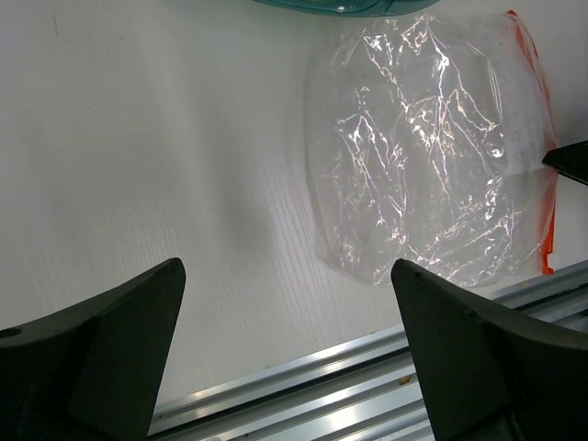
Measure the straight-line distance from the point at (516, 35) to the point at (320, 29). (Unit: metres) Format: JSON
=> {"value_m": 0.197}
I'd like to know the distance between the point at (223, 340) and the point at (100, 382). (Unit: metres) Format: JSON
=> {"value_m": 0.235}
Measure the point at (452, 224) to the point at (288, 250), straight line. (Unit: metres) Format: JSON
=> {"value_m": 0.162}
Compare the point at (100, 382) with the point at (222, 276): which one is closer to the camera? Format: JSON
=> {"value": "point at (100, 382)"}
